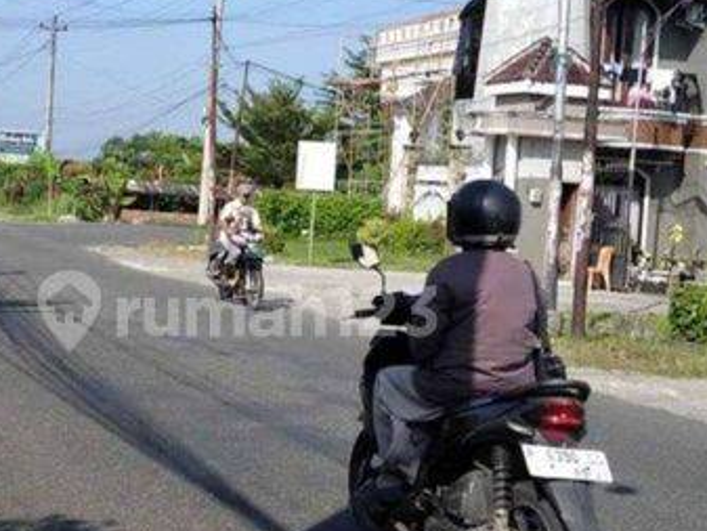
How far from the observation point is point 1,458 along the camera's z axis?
830cm

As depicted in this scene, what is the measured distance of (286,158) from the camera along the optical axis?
6113cm

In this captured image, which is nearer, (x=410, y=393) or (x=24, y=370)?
(x=410, y=393)

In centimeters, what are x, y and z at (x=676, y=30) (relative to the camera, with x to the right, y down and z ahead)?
(787, -574, 3390)

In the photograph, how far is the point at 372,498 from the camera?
620cm

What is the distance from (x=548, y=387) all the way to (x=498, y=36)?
107 ft

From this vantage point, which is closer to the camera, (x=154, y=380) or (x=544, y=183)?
(x=154, y=380)

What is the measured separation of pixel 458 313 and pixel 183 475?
2870 mm

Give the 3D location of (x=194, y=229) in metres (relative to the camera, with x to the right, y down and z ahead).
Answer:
(-6.15, -1.38, 51.52)

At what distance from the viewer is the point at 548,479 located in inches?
204

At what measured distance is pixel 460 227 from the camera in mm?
5883

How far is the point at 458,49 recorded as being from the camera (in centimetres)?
4063

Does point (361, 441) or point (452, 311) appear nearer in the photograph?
point (452, 311)

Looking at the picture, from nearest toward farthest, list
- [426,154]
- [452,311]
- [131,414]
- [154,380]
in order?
[452,311], [131,414], [154,380], [426,154]

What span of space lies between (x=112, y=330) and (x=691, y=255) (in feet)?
68.2

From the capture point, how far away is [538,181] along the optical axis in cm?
3229

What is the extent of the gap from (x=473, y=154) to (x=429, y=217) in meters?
5.08

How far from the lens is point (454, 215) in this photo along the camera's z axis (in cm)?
592

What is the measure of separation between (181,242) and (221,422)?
1212 inches

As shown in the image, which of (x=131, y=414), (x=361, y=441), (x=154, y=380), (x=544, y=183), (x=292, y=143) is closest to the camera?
(x=361, y=441)

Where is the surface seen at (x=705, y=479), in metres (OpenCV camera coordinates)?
(2.27, 1.39, 8.86)

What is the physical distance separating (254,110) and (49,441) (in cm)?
5254

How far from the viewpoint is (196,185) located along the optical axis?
2520 inches
